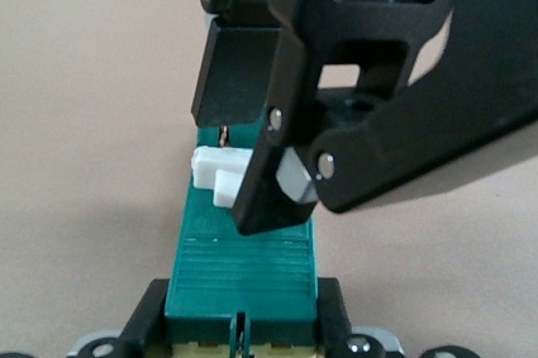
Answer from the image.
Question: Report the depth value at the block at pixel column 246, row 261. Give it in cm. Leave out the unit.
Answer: 14.4

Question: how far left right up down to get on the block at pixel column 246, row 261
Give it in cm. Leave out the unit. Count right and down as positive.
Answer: [0.2, -2.2]

